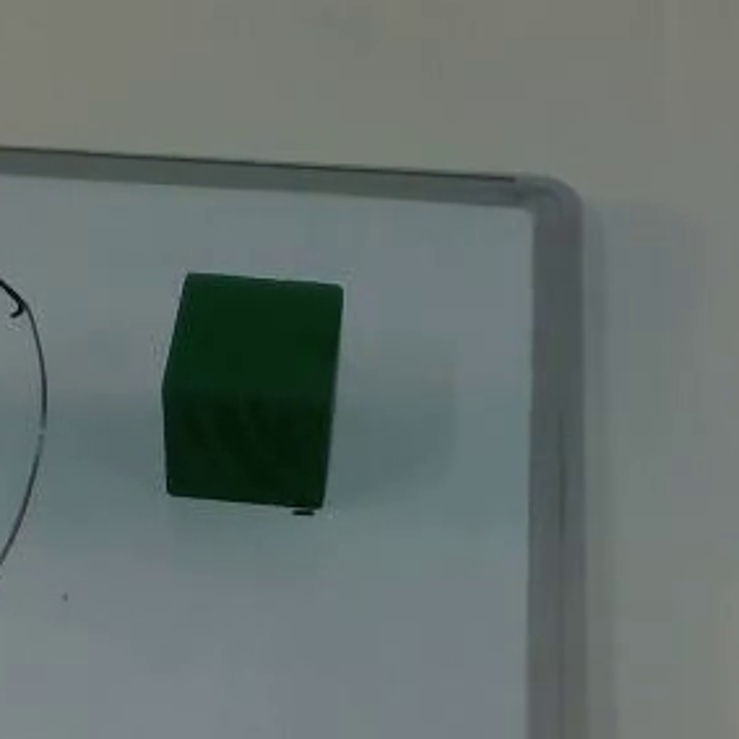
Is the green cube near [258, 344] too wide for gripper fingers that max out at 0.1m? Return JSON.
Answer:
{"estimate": false}
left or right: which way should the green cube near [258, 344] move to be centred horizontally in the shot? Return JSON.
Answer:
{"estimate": "right"}
